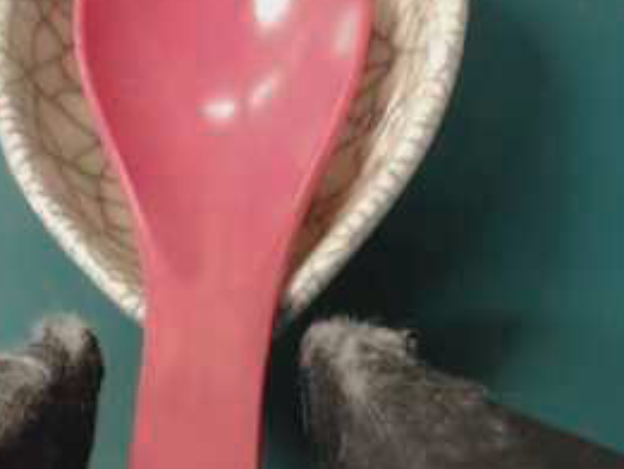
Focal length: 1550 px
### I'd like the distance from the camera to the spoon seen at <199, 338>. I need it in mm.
169 mm.

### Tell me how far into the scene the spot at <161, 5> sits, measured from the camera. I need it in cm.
Depth: 21.3 cm.

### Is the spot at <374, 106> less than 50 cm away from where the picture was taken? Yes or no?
Yes

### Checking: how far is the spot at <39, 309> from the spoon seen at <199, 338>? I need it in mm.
roughly 47 mm

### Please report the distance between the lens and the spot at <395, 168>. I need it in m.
The depth is 0.188 m.

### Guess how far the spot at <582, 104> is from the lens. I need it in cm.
Depth: 22.5 cm.

